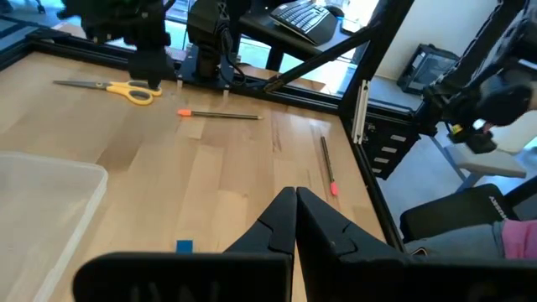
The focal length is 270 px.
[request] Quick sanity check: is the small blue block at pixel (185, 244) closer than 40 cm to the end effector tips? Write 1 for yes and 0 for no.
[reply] 1
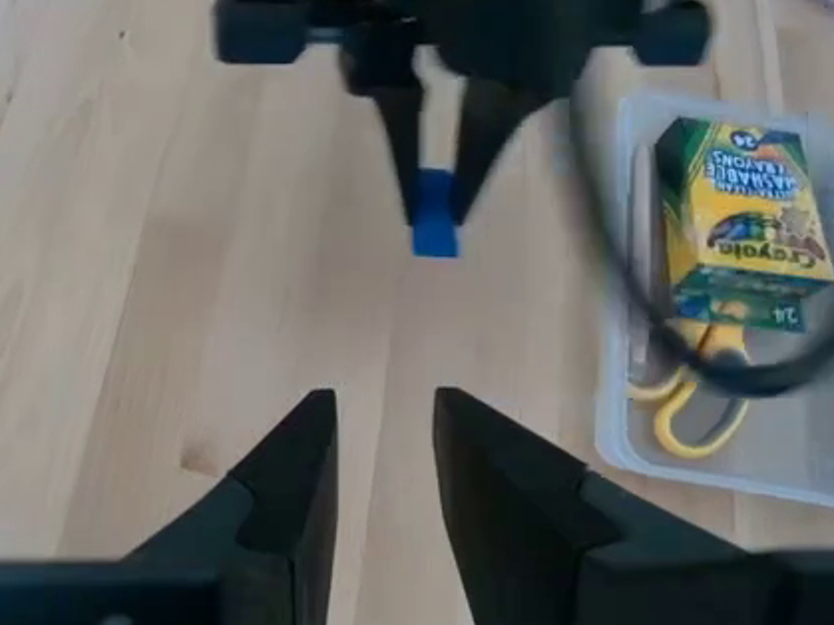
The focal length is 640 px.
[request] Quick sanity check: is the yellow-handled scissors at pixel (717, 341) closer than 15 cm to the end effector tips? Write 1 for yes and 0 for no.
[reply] 0
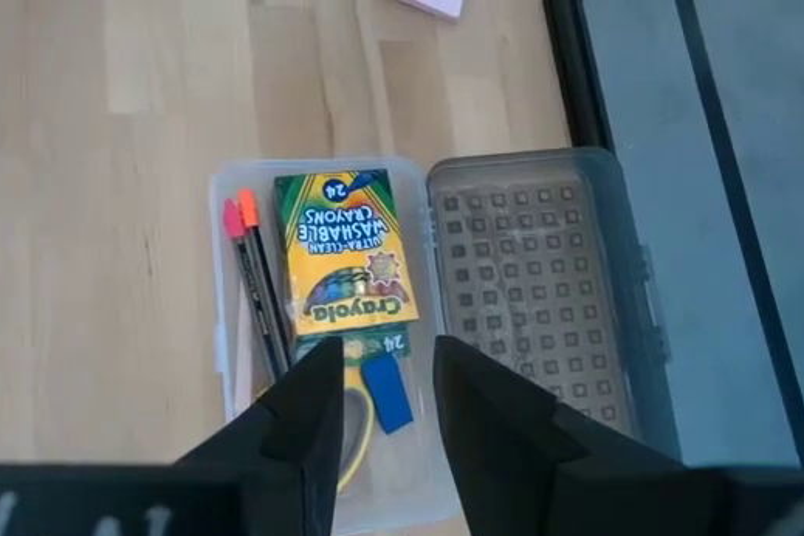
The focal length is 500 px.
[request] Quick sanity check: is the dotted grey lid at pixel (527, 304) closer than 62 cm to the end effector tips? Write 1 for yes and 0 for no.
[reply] 1
